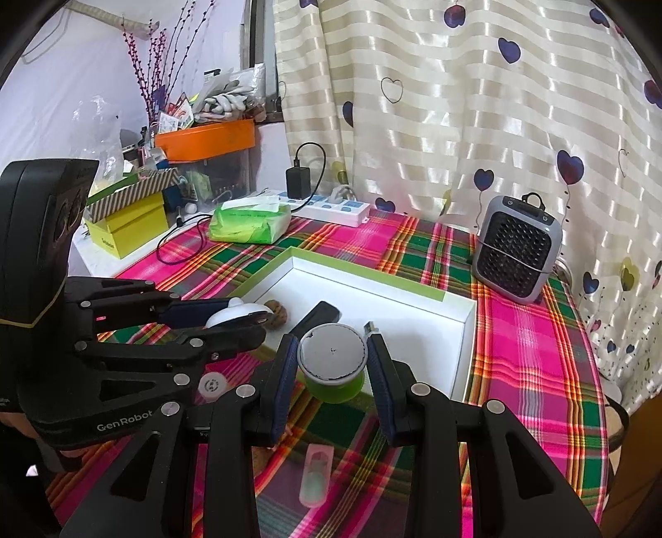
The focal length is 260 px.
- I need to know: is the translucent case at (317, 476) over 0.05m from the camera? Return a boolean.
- true
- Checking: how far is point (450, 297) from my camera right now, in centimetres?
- 26cm
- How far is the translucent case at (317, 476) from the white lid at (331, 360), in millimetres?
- 93mm
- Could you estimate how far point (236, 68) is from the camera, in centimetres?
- 47cm
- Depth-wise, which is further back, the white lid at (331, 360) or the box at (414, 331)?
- the box
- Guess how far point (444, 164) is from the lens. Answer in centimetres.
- 42cm
